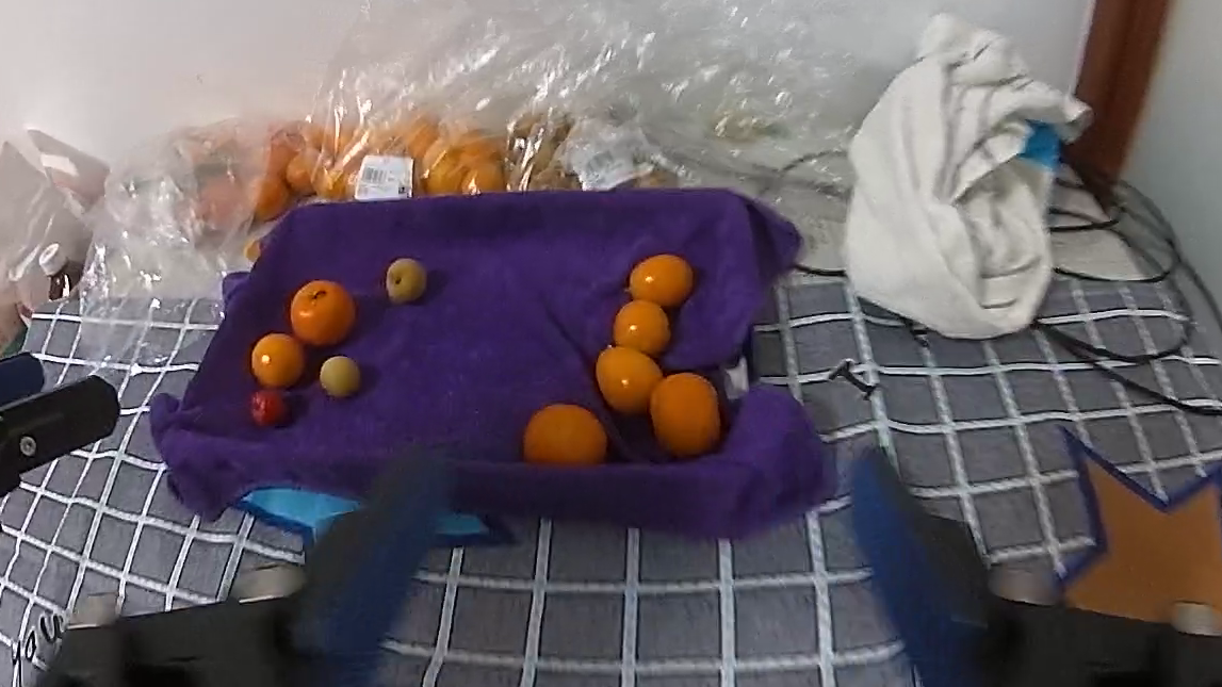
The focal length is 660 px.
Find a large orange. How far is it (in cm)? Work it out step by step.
Pixel: (683, 405)
Endpoints: (652, 423), (719, 406)
Size in the image = √((719 − 652)² + (423 − 406)²) = 69 px
Real size ≈ 3.2 cm
Distance = focal length × real size / size in the image = 660 × 3.2 / 69 = 30.6 cm
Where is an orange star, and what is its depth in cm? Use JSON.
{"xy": [1162, 554], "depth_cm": 24.1}
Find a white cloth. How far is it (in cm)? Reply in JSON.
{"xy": [949, 242], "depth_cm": 33.3}
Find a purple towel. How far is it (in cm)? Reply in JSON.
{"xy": [505, 332], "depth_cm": 38.6}
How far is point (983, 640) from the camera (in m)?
0.067
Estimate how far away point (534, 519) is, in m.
0.304
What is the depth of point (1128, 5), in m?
0.431
